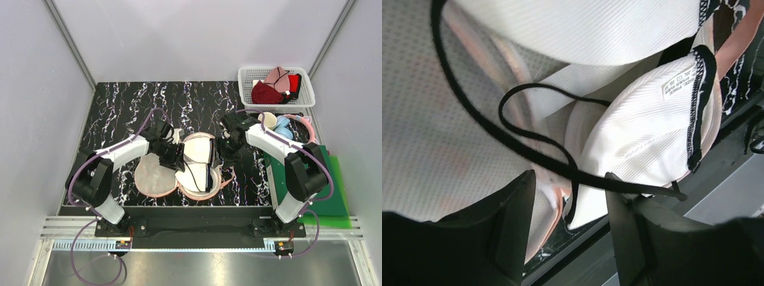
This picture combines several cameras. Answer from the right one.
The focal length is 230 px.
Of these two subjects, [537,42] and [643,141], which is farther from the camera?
[643,141]

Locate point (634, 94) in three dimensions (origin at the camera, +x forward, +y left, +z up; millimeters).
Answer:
(144, -37, 31)

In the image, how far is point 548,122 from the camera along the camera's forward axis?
0.164 metres

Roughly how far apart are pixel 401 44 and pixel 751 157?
1.775ft

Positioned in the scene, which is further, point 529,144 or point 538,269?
point 538,269

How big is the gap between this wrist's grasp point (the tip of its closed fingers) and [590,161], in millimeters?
15

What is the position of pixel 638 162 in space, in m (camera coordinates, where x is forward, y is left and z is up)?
(0.192, -0.054, -0.014)

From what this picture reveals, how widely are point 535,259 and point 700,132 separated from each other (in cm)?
21.5

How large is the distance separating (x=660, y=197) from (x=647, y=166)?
0.149m

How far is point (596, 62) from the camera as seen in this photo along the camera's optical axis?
0.116 metres

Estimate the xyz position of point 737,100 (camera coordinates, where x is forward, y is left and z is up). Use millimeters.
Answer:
(309, -221, 60)

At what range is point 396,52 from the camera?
0.366ft

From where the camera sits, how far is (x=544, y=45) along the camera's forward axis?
0.101 metres

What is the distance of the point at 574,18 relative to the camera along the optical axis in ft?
0.340

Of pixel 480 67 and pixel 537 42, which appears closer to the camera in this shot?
pixel 537 42

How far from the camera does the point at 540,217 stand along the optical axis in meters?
0.220

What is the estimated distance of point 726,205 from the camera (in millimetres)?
513

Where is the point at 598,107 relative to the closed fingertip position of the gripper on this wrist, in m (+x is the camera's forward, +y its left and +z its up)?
(0.020, -0.020, 0.047)

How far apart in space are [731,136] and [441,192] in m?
0.383

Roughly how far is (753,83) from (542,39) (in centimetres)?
33.2

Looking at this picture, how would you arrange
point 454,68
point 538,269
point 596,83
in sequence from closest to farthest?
point 454,68 → point 596,83 → point 538,269

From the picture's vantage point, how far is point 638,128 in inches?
6.37

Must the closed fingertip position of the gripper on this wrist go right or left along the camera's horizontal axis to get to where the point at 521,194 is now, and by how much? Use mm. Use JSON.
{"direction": "left", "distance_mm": 21}

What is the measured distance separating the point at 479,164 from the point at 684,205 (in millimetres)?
349

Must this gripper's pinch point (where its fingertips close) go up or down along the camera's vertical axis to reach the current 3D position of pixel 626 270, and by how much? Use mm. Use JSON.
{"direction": "down", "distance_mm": 30}

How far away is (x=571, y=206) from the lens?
0.508 feet

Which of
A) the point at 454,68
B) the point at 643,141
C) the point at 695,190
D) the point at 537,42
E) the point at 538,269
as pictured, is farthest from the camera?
the point at 695,190
